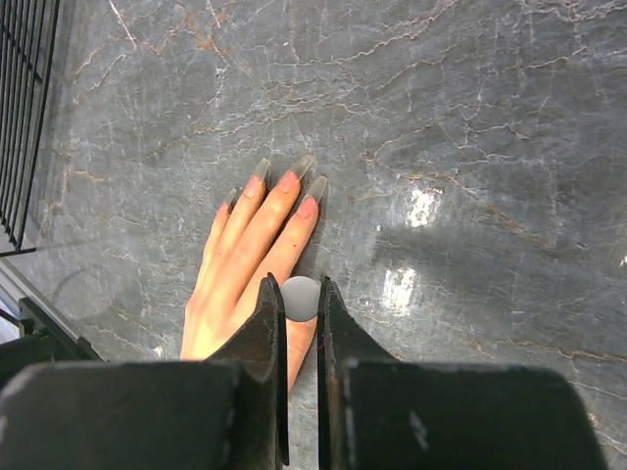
Euclidean the spot at 136,224–the spot at 272,37 (millimeters): 189
sensor-to-spot at 136,224 distance (millimeters): 307
lens-to-spot at 102,38 distance (millimeters): 293
distance between the spot at 180,240 and the spot at 268,289 (millimeters): 157
distance to the spot at 72,210 minus distance to the spot at 180,240 (millimeters): 103
sensor-to-spot at 375,327 distance (millimeters): 188
